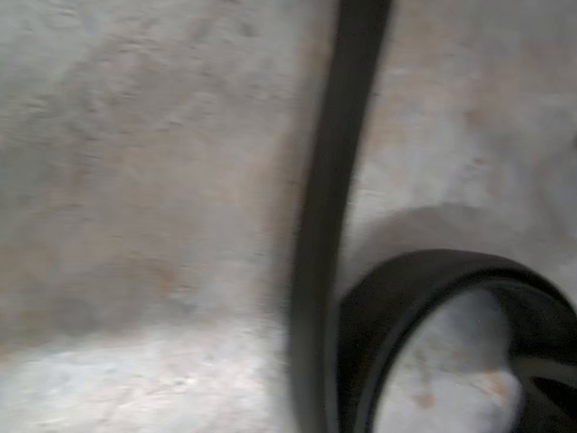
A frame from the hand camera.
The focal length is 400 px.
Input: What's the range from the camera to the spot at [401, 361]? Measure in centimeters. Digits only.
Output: 18.9
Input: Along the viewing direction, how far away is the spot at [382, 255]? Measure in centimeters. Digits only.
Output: 18.2
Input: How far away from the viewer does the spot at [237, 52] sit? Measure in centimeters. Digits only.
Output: 14.9
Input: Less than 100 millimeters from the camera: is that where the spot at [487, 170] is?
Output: No
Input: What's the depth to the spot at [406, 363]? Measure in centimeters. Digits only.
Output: 19.1
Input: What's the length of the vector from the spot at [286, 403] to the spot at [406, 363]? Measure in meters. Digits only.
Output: 0.059
